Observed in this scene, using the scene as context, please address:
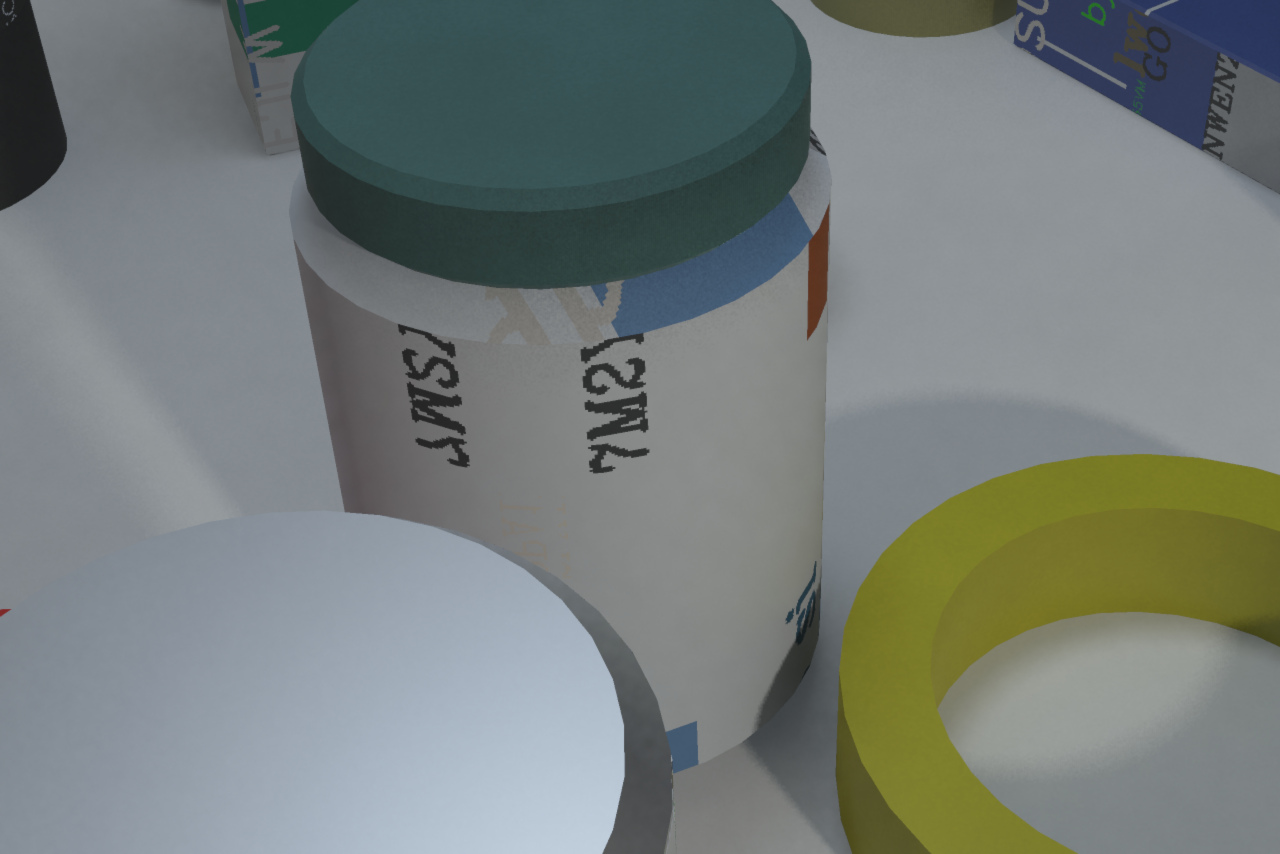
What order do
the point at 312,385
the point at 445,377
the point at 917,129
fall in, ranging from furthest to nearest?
1. the point at 917,129
2. the point at 312,385
3. the point at 445,377

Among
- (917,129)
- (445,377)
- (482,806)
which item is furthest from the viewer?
(917,129)

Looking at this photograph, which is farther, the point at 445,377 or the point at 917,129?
the point at 917,129

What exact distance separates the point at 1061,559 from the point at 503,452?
11.1 cm

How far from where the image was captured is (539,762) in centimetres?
16.7

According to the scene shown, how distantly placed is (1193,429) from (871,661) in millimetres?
109

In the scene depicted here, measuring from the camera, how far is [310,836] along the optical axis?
16.2cm

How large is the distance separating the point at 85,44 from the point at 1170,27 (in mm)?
274

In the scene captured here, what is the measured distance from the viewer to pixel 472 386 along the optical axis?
250 mm

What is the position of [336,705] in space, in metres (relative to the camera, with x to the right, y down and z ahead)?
(-0.027, 0.025, 0.173)

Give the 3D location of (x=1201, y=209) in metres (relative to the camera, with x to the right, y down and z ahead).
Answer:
(0.123, -0.048, 0.424)

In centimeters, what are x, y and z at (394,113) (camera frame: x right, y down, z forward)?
(-3.2, -4.1, 25.0)

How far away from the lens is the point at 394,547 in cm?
18.9

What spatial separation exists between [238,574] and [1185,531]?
183 mm

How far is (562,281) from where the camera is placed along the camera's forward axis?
241mm

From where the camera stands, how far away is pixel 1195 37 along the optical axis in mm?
429

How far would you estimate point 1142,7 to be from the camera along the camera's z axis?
1.444ft

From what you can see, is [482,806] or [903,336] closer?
[482,806]

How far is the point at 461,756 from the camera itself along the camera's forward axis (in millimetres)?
168

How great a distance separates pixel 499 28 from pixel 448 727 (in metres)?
0.126

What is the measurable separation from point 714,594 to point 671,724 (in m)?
0.025

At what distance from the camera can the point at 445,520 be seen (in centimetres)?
26.8

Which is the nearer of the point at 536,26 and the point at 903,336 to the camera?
the point at 536,26
